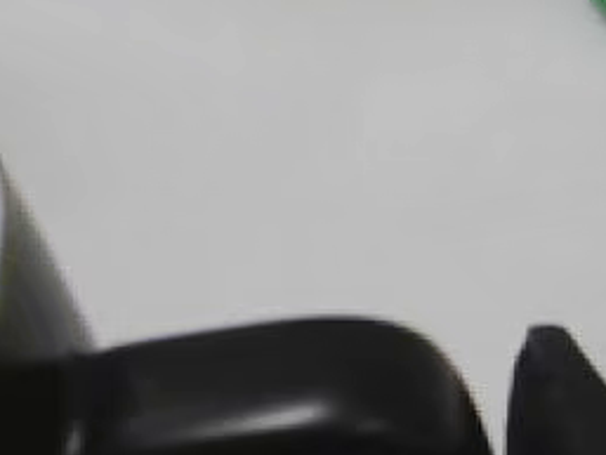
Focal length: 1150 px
Depth check: is the surface at <378, 246> in front of the surface at <493, 50> from the camera's point of view? (Y/N)
=> Y
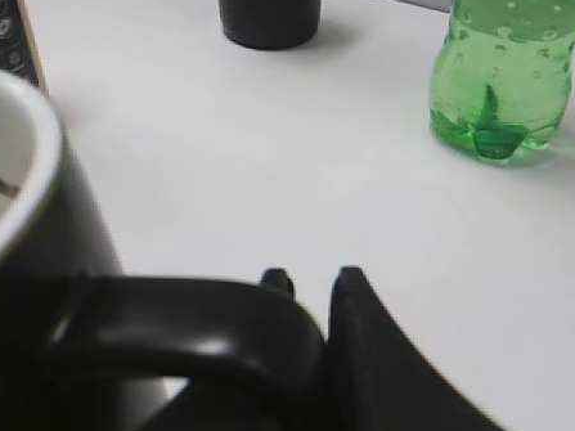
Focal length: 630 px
Depth check: is the surface at <117, 359> in front of the surface at <337, 129> from the camera's point of view? (Y/N)
=> Y
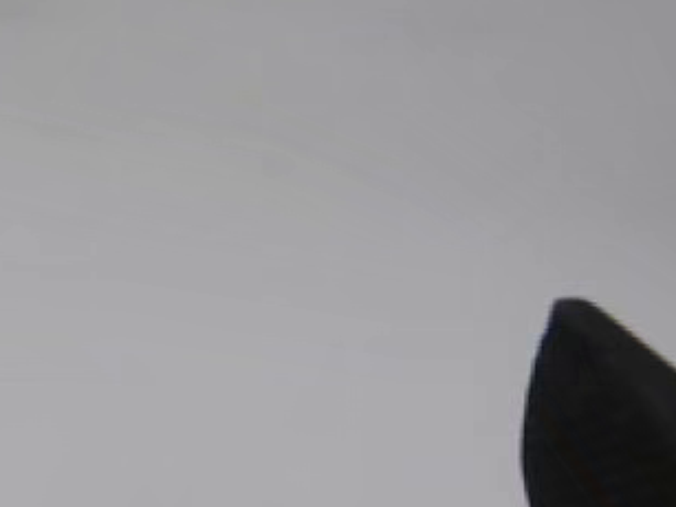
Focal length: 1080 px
Depth check: is the surface at <553, 76> in front of the surface at <45, 400> from the camera's point of view? (Y/N)
=> N
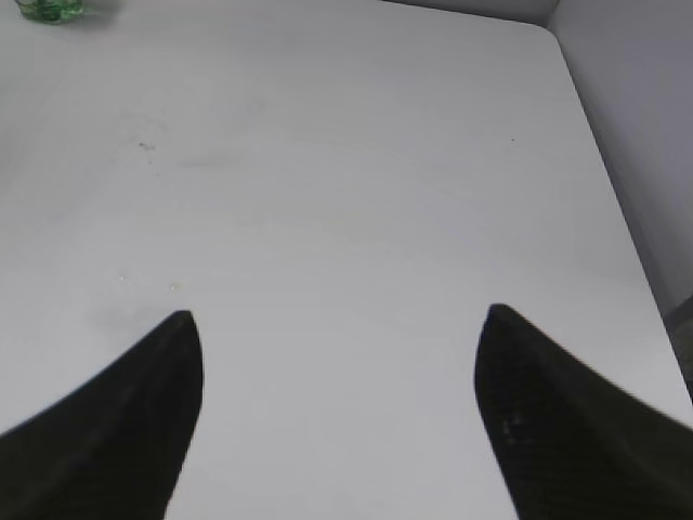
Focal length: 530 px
Depth check: is the surface at <292, 156> in front of the surface at <20, 460> from the camera's point of view? (Y/N)
=> N
